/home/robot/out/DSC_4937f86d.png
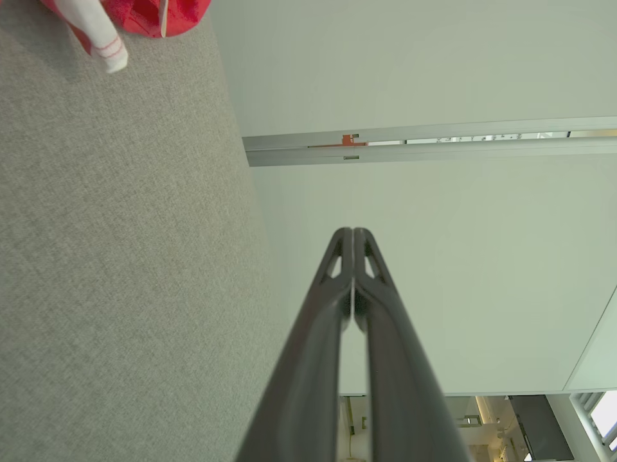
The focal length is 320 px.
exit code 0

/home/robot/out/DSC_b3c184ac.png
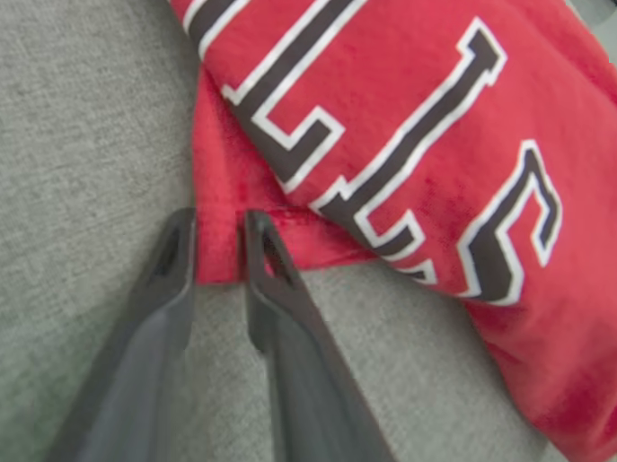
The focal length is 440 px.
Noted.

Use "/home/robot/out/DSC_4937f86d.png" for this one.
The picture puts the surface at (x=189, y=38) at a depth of 10.6 in.
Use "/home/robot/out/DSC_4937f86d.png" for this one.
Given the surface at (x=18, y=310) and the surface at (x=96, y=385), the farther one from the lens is the surface at (x=96, y=385).
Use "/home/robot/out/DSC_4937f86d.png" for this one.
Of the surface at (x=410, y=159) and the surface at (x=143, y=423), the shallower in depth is the surface at (x=143, y=423).
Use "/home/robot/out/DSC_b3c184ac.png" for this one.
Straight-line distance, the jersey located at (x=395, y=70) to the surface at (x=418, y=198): 1.1 in.
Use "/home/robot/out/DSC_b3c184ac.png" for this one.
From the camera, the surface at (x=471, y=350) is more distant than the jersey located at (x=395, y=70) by 2.0 in.
